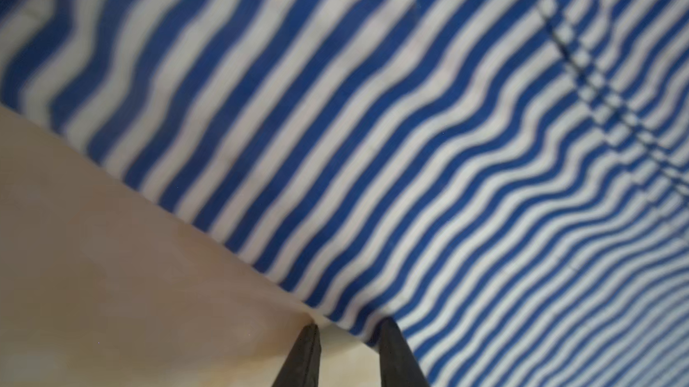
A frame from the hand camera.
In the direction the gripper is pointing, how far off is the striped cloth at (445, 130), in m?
0.010 m
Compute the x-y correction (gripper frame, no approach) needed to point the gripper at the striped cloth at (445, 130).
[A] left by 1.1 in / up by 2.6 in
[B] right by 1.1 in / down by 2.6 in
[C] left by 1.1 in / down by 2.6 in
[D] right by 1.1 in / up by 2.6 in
D
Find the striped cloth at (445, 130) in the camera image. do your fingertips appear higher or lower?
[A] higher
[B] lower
B
